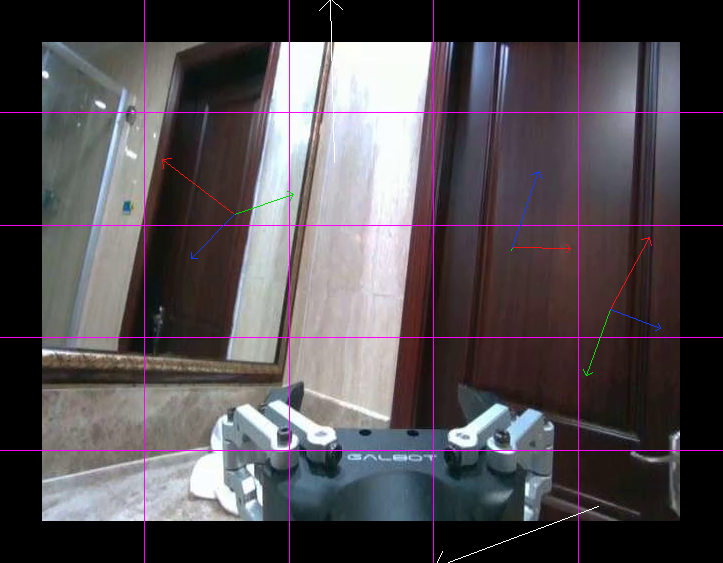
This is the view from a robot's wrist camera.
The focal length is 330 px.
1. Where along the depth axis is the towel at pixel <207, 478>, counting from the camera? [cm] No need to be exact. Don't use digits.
sixty-six centimetres
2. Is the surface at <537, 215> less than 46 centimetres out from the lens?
no
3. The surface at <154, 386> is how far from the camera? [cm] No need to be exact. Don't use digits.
seventy-three centimetres
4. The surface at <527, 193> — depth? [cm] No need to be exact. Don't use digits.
one hundred two centimetres
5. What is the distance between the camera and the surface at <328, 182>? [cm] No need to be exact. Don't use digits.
one hundred twenty-five centimetres
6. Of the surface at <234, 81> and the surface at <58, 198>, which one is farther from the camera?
the surface at <58, 198>
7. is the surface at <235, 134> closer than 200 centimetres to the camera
yes
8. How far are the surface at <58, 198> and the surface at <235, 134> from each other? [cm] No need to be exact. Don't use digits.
one hundred thirty-one centimetres
